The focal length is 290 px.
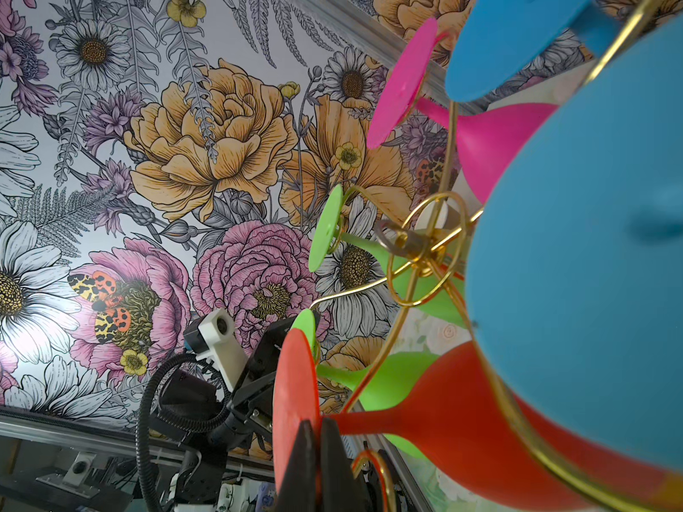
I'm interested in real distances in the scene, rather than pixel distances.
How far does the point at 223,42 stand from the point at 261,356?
0.592m

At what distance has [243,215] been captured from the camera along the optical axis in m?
0.645

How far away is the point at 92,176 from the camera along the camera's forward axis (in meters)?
0.549

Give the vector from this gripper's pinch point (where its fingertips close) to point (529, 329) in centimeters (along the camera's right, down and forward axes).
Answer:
(4.8, -4.1, -2.9)

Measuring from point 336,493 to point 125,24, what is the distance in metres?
0.775

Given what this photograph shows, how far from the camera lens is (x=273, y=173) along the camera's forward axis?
65.0 centimetres

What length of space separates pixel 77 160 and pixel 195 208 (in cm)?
23.1

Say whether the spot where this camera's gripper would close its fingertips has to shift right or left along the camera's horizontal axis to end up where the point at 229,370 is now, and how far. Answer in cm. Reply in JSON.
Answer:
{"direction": "left", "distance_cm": 12.1}

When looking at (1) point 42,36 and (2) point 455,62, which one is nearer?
(2) point 455,62

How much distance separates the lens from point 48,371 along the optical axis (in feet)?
1.884

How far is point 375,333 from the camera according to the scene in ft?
2.566

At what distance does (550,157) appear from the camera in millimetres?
69

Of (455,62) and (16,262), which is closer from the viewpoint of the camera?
(455,62)

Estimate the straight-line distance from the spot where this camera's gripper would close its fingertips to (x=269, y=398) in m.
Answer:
0.209

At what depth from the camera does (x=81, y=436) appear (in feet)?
1.932

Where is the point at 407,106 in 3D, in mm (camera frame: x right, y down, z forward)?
(38, -83, 179)

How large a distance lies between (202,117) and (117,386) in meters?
0.608

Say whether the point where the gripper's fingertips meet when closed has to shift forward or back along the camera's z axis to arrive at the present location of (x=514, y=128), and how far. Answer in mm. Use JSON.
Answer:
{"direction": "forward", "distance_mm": 114}

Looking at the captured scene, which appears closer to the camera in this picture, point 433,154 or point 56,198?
point 56,198

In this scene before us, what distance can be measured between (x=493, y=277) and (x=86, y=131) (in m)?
0.749

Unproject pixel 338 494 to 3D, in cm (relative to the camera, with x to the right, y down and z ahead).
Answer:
(-0.1, 4.9, 6.1)

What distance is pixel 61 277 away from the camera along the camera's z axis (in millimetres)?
557

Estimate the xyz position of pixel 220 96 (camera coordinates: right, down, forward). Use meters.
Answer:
(-0.257, -0.311, 0.596)

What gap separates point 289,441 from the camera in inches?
4.22

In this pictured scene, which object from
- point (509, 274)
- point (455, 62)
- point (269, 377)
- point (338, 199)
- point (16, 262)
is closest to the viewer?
point (509, 274)

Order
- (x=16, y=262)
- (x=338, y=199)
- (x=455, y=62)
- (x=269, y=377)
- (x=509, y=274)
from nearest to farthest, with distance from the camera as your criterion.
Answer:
1. (x=509, y=274)
2. (x=455, y=62)
3. (x=338, y=199)
4. (x=269, y=377)
5. (x=16, y=262)

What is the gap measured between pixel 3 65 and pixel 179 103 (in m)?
0.295
